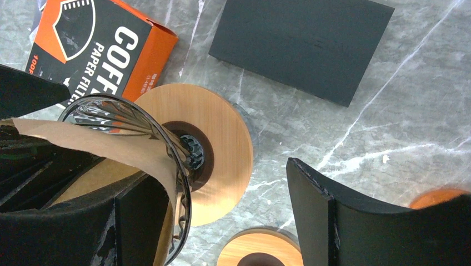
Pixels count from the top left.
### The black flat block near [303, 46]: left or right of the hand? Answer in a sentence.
The side of the gripper that the black flat block near [303, 46] is on is the right.

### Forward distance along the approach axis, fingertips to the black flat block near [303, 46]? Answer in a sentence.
The forward offset of the black flat block near [303, 46] from the gripper's fingertips along the gripper's axis is 140 millimetres.

